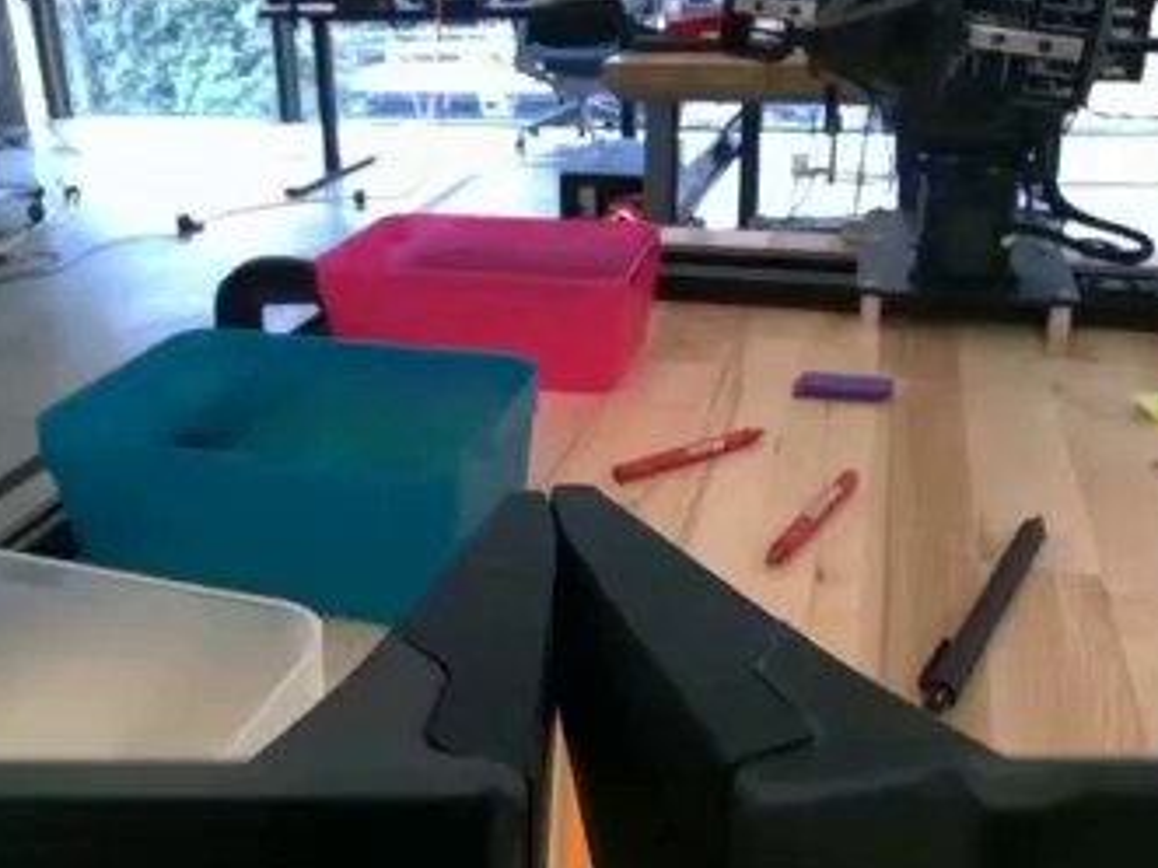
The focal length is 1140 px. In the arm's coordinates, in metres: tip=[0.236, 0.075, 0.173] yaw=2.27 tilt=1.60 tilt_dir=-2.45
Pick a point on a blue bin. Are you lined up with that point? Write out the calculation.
Blue bin: pixel (281, 467)
Going straight down, the gripper lands: below the image
Error right in the image ~ -0.072 m
Error up in the image ~ 0.276 m
Image right, in the arm's axes = (cos(yaw), sin(yaw)) = (cos(2.27), sin(2.27)) = (-0.644, 0.765)
Image up, in the arm's axes = (-sin(yaw), cos(yaw)) = (-0.765, -0.644)
Move = error right * image right + error up * image up = -0.072 * (-0.644, 0.765) + 0.276 * (-0.765, -0.644) = (-0.165, -0.233) m
Target = tip + move = (0.236, 0.075) + (-0.165, -0.233) = (0.071, -0.158) m
Length of the move = sqrt((-0.165)**2 + (-0.233)**2) = 0.286 m
Lined up (within 0.02 m)? 0.286 >= 0.02, so no
